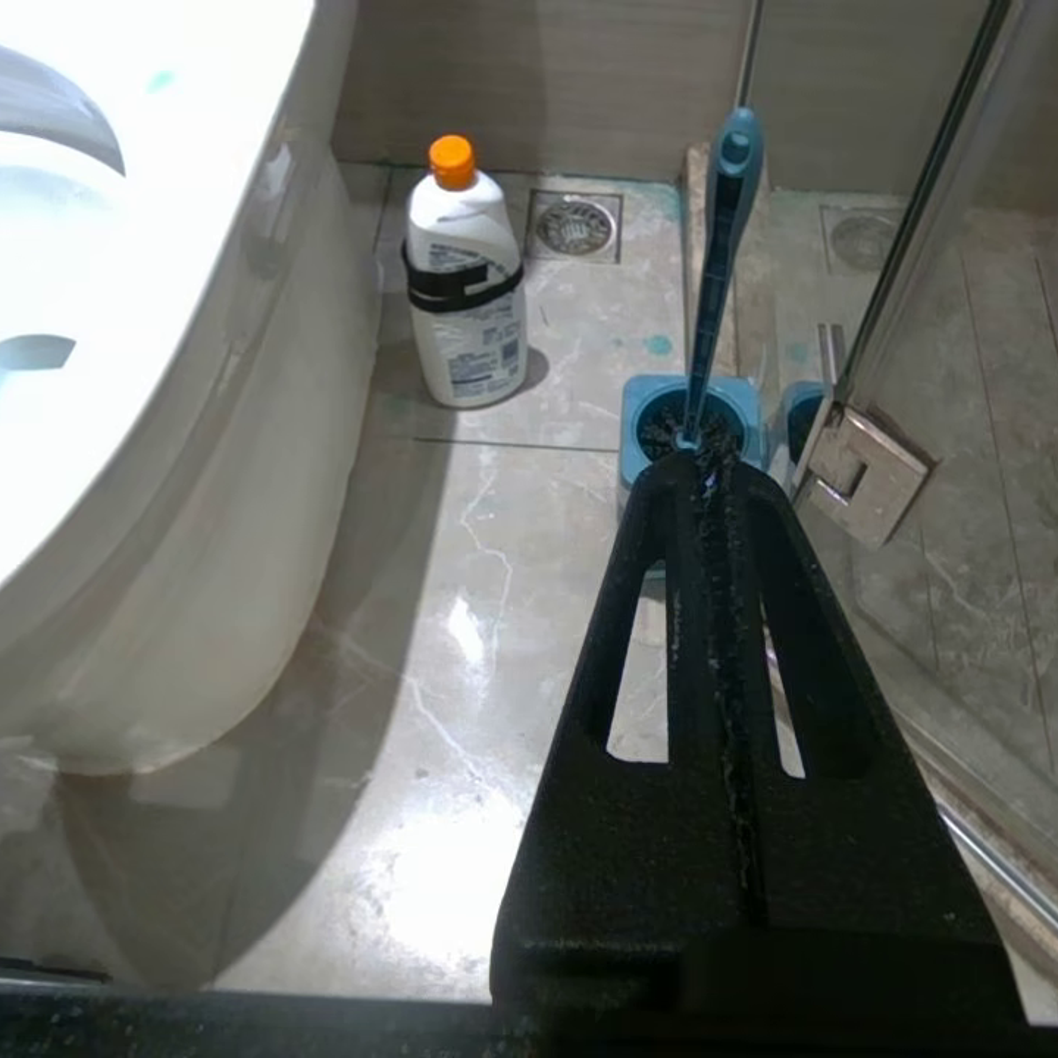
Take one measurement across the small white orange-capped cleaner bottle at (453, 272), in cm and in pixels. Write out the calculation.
Real size ≈ 9.0 cm
Endpoints: (406, 279), (522, 264)
Apparent size = √((522 − 406)² + (279 − 264)²) = 117 px
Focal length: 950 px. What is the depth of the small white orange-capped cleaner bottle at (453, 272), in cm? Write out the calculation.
Distance from the camera = focal length × real size / apparent size = 950 × 9.0 / 117 = 73.1 cm
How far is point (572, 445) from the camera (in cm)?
83.2
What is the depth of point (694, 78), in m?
0.871
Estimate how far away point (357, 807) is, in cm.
68.6
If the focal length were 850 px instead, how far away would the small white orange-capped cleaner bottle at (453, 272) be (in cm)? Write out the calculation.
Distance from the camera = focal length × real size / apparent size = 850 × 9.0 / 117 = 65.4 cm
